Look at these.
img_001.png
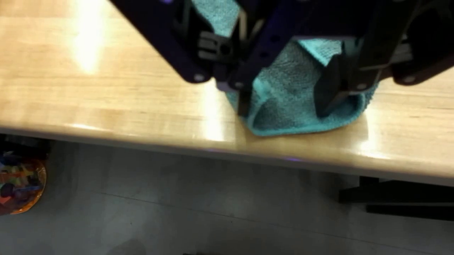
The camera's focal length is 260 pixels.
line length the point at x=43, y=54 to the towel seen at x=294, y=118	22.0 cm
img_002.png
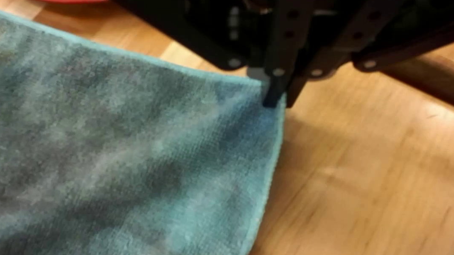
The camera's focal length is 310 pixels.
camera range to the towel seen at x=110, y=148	17.3 cm
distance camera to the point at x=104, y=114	18.2 cm
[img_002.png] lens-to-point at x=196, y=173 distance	16.8 cm
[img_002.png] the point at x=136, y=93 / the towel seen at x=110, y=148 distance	3.6 cm
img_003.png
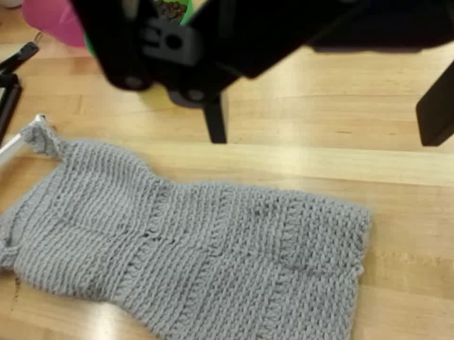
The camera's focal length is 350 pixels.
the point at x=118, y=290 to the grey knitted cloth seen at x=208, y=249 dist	7.0 cm
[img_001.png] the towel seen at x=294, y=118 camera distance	16.2 cm
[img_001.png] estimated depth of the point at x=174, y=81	19.6 cm
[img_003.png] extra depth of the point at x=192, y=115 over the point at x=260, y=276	7.0 cm
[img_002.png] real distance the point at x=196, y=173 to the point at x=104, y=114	6.6 cm
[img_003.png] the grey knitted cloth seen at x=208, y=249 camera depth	24.7 cm
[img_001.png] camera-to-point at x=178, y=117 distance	18.7 cm
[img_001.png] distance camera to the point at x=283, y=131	16.3 cm
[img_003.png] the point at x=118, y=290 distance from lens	25.2 cm
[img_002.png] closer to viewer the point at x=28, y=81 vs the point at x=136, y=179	the point at x=136, y=179
